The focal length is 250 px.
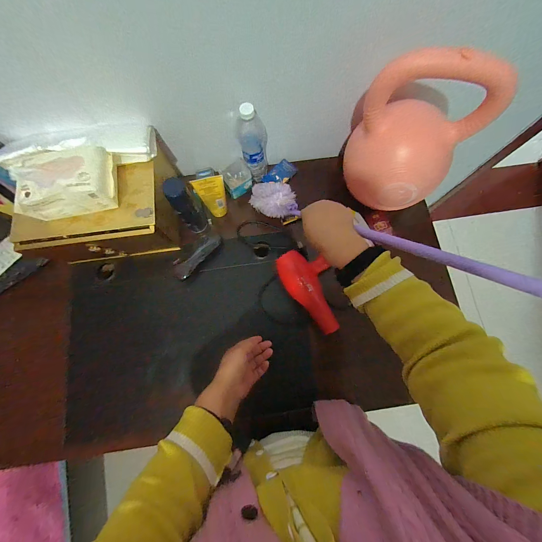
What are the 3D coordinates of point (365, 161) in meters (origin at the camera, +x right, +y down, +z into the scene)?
(0.218, -0.253, 0.586)

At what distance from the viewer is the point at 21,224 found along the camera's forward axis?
20.94 inches

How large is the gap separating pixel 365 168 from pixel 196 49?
61.8 cm

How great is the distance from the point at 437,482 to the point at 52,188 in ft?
2.302

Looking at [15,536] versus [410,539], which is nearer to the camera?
[410,539]

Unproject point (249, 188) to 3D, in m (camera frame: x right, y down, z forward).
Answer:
(-0.061, -0.234, 0.723)

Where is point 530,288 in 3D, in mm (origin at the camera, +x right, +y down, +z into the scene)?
(242, 16, 237)

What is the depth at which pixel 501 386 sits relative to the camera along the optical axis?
0.841 ft

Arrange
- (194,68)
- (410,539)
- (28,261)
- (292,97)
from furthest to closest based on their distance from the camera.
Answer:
(292,97) → (194,68) → (28,261) → (410,539)

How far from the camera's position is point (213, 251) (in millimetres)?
685

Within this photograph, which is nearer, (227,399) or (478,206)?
(227,399)

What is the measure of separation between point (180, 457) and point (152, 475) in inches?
1.36

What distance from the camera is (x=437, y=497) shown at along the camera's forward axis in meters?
0.214

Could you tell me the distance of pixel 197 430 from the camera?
0.349m

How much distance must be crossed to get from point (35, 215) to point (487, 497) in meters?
0.767

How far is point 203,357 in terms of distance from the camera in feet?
2.126

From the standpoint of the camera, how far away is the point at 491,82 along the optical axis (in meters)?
0.430

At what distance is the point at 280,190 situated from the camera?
0.609 m

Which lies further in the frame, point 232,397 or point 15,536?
point 15,536

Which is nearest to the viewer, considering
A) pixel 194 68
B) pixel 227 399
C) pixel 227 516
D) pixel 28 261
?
pixel 227 516

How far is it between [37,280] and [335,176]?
0.915 meters

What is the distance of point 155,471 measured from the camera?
0.974 ft

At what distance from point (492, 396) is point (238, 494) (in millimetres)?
299
